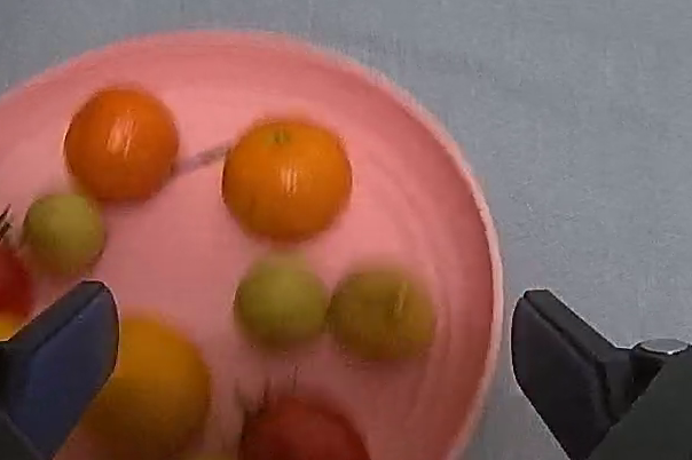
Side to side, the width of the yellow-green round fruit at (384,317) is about 2.9cm.
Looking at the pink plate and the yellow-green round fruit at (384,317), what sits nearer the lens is the yellow-green round fruit.
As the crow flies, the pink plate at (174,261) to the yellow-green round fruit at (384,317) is 7.4cm.
